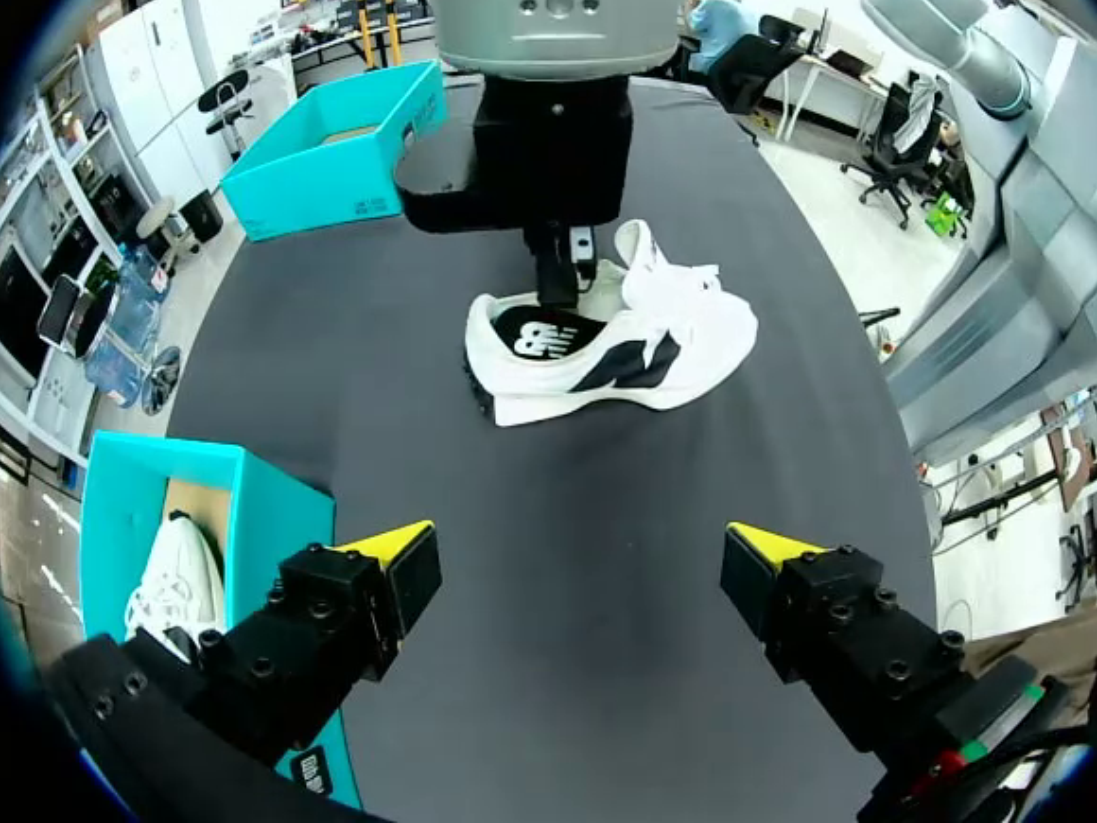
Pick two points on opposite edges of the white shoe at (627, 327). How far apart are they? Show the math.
Actual size ≈ 25.3 cm
Opposite edges: (480, 402), (718, 281)
Apparent size = √((718 − 480)² + (402 − 281)²) = 267 px
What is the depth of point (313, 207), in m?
0.450
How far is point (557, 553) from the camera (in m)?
0.313
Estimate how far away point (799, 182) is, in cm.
207.2
